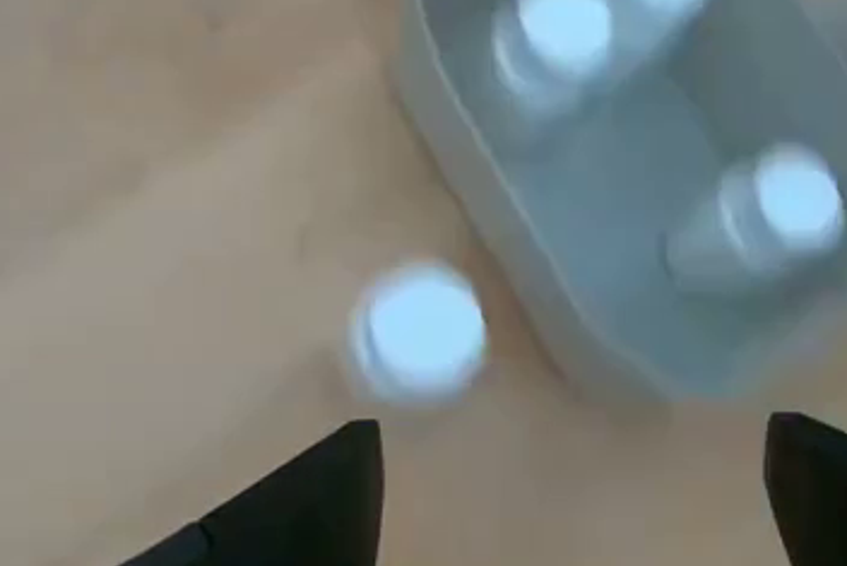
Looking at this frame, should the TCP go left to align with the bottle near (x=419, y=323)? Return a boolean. true
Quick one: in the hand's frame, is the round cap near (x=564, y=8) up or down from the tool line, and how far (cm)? 6.0 up
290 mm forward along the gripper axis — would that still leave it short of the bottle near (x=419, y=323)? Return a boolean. false
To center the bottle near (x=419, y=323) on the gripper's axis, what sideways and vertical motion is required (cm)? 3.4 left, 3.0 down
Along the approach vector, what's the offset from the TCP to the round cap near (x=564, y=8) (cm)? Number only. 19.1
